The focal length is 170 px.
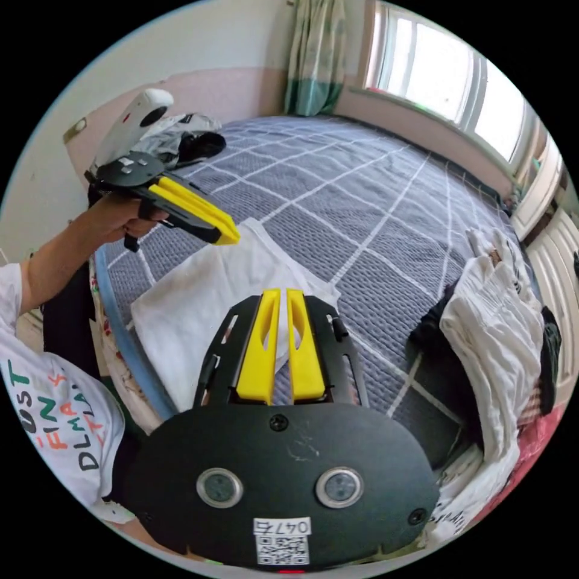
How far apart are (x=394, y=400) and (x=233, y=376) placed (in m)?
0.205

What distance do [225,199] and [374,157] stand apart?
24.90 inches

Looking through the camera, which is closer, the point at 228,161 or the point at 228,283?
the point at 228,283

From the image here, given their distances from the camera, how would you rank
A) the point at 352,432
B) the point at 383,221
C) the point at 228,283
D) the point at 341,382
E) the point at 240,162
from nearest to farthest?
1. the point at 352,432
2. the point at 341,382
3. the point at 228,283
4. the point at 383,221
5. the point at 240,162

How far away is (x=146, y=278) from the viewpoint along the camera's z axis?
0.699 ft

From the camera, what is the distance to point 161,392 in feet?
0.482

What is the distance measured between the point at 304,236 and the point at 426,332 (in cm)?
23.3

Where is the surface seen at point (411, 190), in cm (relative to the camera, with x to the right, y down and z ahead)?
(38.1, -32.7, 39.8)

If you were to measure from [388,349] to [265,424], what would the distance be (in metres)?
0.200

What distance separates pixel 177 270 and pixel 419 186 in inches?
29.32

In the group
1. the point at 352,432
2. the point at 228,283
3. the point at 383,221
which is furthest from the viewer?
the point at 383,221

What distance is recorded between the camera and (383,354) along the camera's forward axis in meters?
0.186

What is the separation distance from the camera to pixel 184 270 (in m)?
0.224

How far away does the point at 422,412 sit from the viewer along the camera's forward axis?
149 millimetres

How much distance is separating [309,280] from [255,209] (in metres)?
0.180

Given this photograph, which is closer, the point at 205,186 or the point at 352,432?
the point at 352,432

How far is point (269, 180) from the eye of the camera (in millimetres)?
349

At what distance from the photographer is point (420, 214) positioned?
33.2 centimetres

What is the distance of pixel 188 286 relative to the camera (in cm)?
21.3

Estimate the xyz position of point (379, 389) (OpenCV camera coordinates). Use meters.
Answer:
(0.106, 0.115, 0.167)

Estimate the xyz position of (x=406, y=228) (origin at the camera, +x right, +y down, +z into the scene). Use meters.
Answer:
(0.248, -0.140, 0.300)

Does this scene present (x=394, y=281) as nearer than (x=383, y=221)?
Yes

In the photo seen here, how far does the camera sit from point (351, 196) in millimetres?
341
